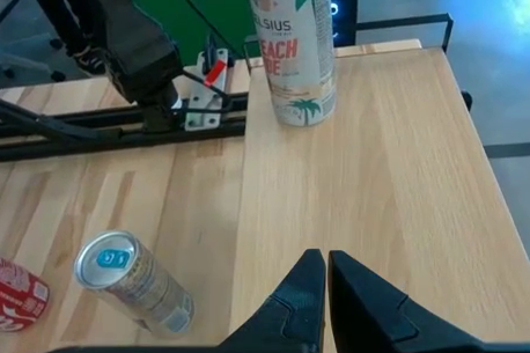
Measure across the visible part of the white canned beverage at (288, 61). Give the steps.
True size ≈ 5.5 cm
Endpoints: (263, 64), (334, 58)
Size in the image = √((334 − 263)² + (64 − 58)²) = 71 px
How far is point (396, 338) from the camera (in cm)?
6.0
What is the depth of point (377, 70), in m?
0.37
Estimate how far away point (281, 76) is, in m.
0.30
